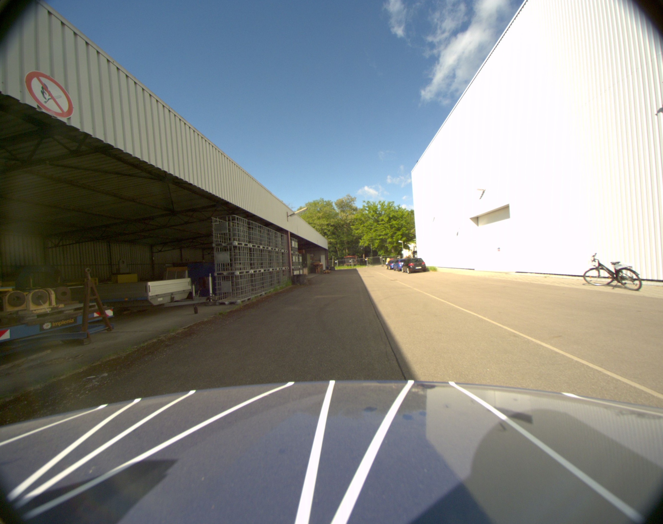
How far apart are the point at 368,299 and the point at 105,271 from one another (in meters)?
20.4

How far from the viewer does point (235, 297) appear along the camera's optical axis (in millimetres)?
10399

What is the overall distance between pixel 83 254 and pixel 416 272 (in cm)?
2751

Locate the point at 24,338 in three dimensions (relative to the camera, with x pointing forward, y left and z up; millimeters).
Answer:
(3793, 5025, -1201)

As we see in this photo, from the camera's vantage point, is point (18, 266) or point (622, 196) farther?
point (18, 266)

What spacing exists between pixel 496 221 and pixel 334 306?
49.9 ft

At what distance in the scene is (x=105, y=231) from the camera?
45.5ft

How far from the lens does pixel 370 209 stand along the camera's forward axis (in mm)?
54650

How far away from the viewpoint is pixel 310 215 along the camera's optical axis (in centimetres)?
5168

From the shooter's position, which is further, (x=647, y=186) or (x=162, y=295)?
(x=647, y=186)

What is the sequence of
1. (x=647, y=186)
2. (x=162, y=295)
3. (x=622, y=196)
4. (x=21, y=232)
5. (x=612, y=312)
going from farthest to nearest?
(x=21, y=232)
(x=622, y=196)
(x=647, y=186)
(x=162, y=295)
(x=612, y=312)

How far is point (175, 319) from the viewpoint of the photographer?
7535 millimetres

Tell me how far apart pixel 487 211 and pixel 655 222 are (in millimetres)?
9528

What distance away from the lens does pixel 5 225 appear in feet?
38.2

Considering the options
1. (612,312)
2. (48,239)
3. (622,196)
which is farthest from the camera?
(48,239)

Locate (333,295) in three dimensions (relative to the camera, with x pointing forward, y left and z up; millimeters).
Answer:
(11380, -28, -1528)

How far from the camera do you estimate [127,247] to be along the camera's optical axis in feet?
64.1

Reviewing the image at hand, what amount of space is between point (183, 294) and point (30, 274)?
12841 millimetres

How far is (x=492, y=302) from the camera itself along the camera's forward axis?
26.2 feet

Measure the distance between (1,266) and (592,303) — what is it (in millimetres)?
25918

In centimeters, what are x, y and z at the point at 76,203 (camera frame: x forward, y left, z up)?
(1033, 1135, 273)

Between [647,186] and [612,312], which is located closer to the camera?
[612,312]

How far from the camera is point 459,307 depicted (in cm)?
779
